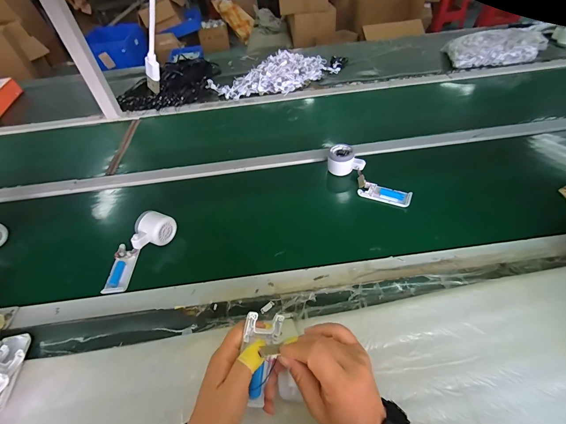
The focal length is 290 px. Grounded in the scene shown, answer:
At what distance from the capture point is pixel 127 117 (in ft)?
3.07

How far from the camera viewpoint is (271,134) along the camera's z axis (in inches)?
32.86

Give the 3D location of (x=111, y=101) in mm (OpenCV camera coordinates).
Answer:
(-538, -348, 911)

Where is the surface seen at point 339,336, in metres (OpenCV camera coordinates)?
(0.061, 0.134, 0.311)

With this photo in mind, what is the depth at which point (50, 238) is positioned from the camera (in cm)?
66.3

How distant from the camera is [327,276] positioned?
489 mm

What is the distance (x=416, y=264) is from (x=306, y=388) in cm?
30.7

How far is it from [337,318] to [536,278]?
314mm

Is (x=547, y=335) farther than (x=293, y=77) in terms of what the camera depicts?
No

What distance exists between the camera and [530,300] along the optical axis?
42.3 centimetres

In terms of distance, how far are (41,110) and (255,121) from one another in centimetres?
87.0

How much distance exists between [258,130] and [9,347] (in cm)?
68.9

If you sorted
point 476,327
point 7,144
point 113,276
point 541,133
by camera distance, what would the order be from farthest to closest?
point 7,144
point 541,133
point 113,276
point 476,327

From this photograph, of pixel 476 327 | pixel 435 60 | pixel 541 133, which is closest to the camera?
pixel 476 327

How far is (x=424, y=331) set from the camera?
1.351 ft

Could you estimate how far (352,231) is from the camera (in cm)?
84.1

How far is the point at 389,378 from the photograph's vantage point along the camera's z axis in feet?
1.25

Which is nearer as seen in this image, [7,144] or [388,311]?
[388,311]

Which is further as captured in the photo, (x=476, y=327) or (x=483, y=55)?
(x=483, y=55)

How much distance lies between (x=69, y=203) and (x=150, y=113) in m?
0.40

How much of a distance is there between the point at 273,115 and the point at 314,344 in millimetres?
757

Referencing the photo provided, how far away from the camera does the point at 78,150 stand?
930mm

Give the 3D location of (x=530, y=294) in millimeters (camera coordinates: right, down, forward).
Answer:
(366, 122, 429)
